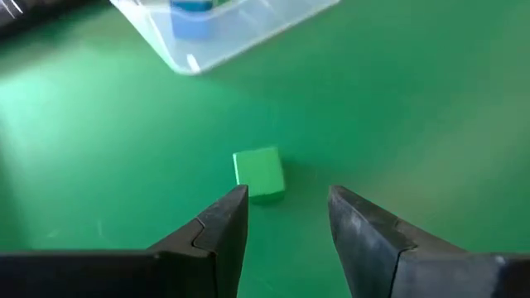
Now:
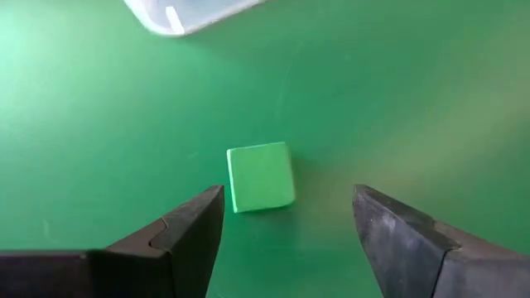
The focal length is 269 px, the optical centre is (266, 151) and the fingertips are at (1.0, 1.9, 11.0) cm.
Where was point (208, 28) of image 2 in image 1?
[218, 67]
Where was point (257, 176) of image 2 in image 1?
[255, 171]
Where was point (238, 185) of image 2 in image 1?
[241, 180]
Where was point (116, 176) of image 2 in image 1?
[148, 181]
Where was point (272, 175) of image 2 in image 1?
[265, 170]
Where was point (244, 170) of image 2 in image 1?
[245, 167]
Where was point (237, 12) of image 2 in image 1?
[243, 52]
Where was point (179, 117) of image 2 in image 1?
[195, 132]
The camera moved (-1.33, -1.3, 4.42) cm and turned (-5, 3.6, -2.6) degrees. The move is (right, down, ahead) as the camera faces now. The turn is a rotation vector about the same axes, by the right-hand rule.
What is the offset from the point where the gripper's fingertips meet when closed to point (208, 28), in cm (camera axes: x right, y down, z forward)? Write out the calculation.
In image 1: (218, 67)
Lens distortion: small
With the camera's turn undone = (218, 67) rotated by (5, -3.6, 2.6) degrees = (203, 37)
Disparity in y = 37 - 28 = 9 px, too small to triangulate
Depth by eye: about 17.2 cm
Right of the camera = (x - centre x) * depth / focal length = (208 - 266) * 17.2 / 269 = -3.7 cm
Down from the camera = (y - centre y) * depth / focal length = (28 - 151) * 17.2 / 269 = -7.9 cm
From the fingertips = (right, down, depth) - fingertips = (-3.7, -7.9, 17.2) - (1.0, 1.9, 11.0) = (-4.7, -9.8, 6.2) cm
Between the fingers? no
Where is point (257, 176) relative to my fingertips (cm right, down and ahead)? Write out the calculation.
In image 1: (255, 171)
Lens distortion: small
With the camera's turn undone = (255, 171) rotated by (5, -3.6, 2.6) degrees = (238, 147)
Disparity in y = 147 - 176 = -29 px
Pixels from centre = 147 - 151 = -4 px
Depth = (focal length * move down - pixels from centre * move ahead) / disparity = (269 * (-1.3) - (-4) * 4.42) / (-29) = (-349.7 - (-17.68)) / (-29) = -332.02 / (-29) = 11.4 cm
Right of the camera = (x - centre x) * depth / focal length = (257 - 266) * 11.4 / 269 = -0.4 cm
Down from the camera = (y - centre y) * depth / focal length = (176 - 151) * 11.4 / 269 = 1.1 cm
From the fingertips = (right, down, depth) - fingertips = (-0.4, 1.1, 11.4) - (1.0, 1.9, 11.0) = (-1.4, -0.8, 0.4) cm
Between the fingers? maybe
